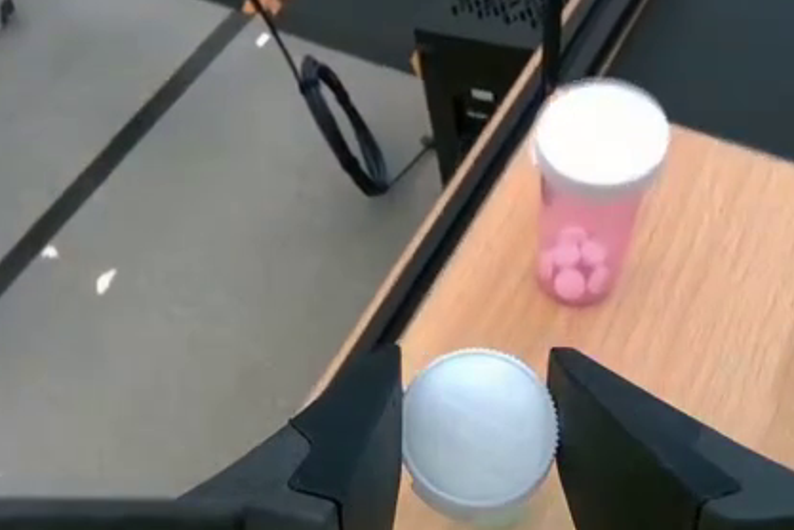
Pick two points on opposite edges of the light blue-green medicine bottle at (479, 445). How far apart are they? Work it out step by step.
Physical span ≈ 2.7 cm
Opposite edges: (479, 349), (479, 525)
Span in the image = 525 − 349 = 176 px
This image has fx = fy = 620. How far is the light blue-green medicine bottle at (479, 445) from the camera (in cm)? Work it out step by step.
Distance = focal length × physical span ÷ span in the image = 620 × 2.7 ÷ 176 = 9.5 cm
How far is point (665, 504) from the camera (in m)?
0.065
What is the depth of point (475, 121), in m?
0.783
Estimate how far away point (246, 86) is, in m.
1.468
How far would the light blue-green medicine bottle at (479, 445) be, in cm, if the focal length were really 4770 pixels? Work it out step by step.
Distance = focal length × physical span ÷ span in the image = 4770 × 2.7 ÷ 176 = 73.2 cm
